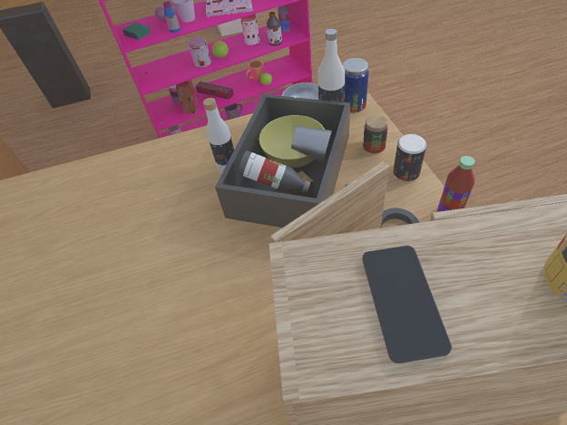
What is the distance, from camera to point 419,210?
3.353 ft

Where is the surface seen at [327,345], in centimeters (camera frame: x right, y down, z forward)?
(5.0, 15.3, 46.3)

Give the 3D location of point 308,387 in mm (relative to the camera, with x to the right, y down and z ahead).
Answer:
(28, 189, 437)

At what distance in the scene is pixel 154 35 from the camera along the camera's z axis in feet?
5.729

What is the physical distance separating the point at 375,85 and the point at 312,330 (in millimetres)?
2216

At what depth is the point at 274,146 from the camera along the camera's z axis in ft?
3.923

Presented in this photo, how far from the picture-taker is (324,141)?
3.288 ft

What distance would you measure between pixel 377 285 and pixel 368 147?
72.5cm

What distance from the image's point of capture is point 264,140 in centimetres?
116.6

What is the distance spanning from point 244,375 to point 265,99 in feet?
2.475

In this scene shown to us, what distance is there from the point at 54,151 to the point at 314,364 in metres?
2.312

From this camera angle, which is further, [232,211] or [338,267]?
[232,211]

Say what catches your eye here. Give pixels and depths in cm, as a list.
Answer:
- can (409, 157): 101.6 cm
- bottle (218, 135): 105.8 cm

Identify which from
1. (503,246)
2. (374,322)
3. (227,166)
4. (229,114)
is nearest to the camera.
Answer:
(374,322)

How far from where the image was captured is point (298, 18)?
2.037 metres

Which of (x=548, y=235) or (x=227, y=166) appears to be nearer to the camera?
(x=548, y=235)

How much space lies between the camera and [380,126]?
109.5cm

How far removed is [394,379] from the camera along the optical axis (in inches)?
17.01
